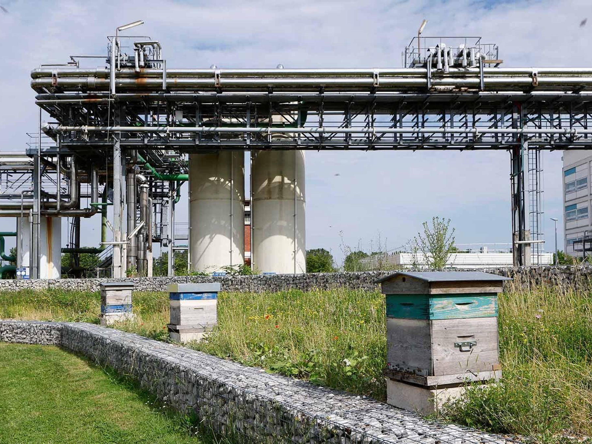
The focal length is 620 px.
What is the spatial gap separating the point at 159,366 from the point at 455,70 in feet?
58.1

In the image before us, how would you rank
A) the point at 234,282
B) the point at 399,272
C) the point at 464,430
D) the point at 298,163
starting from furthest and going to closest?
the point at 298,163 > the point at 234,282 > the point at 399,272 > the point at 464,430

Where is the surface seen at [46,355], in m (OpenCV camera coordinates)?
(-5.63, 3.01, 13.79)

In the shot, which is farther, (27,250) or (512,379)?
(27,250)

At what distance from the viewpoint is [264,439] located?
5.17 metres

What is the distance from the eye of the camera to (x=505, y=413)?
4136mm

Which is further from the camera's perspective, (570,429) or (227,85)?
(227,85)

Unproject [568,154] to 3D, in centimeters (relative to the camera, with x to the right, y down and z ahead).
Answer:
(2929, -725, 6809)

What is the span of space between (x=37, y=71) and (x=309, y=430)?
70.3 ft

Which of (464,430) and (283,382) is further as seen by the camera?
(283,382)

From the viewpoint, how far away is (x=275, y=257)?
85.2 ft

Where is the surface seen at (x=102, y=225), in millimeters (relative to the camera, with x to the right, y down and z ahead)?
(-10228, 165, 32402)

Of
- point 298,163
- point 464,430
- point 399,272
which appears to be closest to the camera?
point 464,430

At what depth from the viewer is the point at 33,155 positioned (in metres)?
26.9

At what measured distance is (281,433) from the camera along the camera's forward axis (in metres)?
4.91

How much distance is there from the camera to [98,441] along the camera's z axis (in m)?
6.85

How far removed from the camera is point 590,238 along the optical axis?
52888mm

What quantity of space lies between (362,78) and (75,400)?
649 inches

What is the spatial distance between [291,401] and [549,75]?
20.8 metres

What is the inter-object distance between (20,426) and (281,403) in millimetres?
4419

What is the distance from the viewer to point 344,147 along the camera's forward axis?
23560 millimetres

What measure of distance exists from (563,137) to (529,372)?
21.8 metres

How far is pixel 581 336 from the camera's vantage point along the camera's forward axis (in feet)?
20.5
